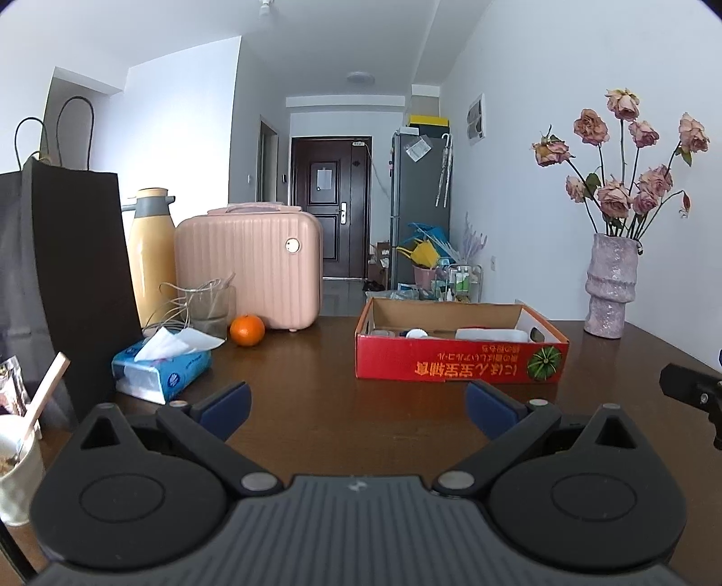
### How much distance separates the camera from the red cardboard box at (460, 363)? Answer in a sentence.
The camera is separated from the red cardboard box at (460, 363) by 0.459 m.

### whats closer to the camera the pink suitcase at (247, 270) or the dark wooden table at (316, 406)
Answer in a sentence.
From the camera's viewpoint, the closer of the pink suitcase at (247, 270) and the dark wooden table at (316, 406) is the dark wooden table.

### I'm wondering how far the red cardboard box at (460, 363) is from the tissue pack at (162, 369). Reply in plain English.
Straight-line distance, the tissue pack at (162, 369) to the red cardboard box at (460, 363): 0.404 m.

### Estimate how far the point at (598, 422) lies from the dark wooden table at (316, 406) in the physical scene. Answer in a sentence.
The direct distance between the dark wooden table at (316, 406) and the point at (598, 422) works out to 0.372 m.

### Camera-wise, the yellow thermos at (151, 266) or the tissue pack at (162, 369), which is closer? Answer in a sentence.
Looking at the yellow thermos at (151, 266) and the tissue pack at (162, 369), the camera sits closer to the tissue pack.

